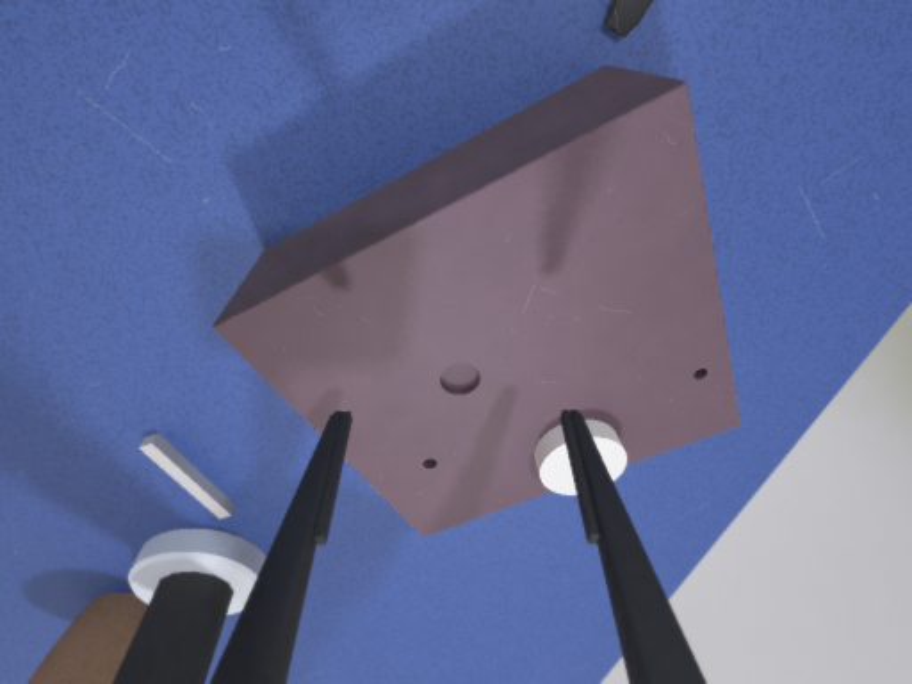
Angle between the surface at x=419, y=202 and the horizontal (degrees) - 90 degrees
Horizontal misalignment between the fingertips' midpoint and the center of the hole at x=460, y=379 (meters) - 0.02 metres
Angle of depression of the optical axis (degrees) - 55 degrees
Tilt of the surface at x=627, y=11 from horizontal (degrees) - 4 degrees
